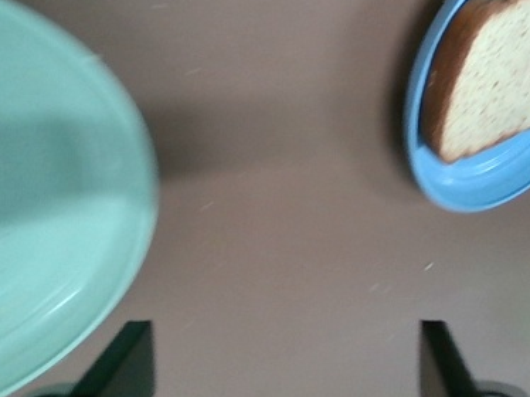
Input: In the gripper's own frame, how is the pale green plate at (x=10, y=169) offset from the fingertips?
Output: 11.9 cm left, 4.1 cm up and 6.5 cm forward
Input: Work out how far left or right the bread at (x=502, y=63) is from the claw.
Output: 11.2 cm right
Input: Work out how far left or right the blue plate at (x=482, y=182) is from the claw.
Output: 12.7 cm right
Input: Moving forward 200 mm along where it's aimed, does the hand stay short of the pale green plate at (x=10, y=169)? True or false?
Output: false
